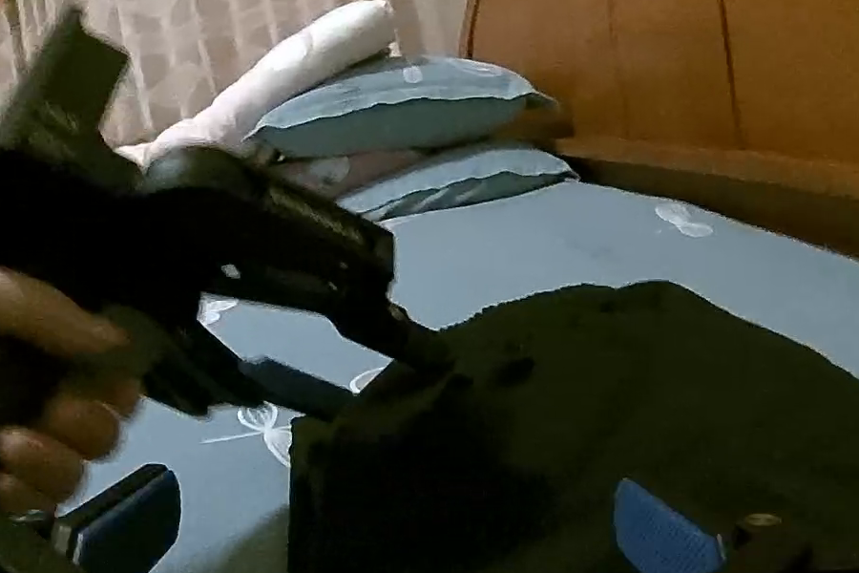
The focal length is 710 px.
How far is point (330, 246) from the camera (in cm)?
20.5
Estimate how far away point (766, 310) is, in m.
0.401
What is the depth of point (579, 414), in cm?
26.5
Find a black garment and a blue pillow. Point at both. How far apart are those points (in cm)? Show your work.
Black garment: pixel (655, 394), depth ≈ 26.2 cm
Blue pillow: pixel (389, 101), depth ≈ 98.5 cm
Offset across the image ≈ 35.1 cm
Depth offset = 98.5 − 26.2 = 72.3 cm
Straight-line distance = √(offset across the image² + depth offset²) = √(35.1² + 72.3²) = 80.4 cm
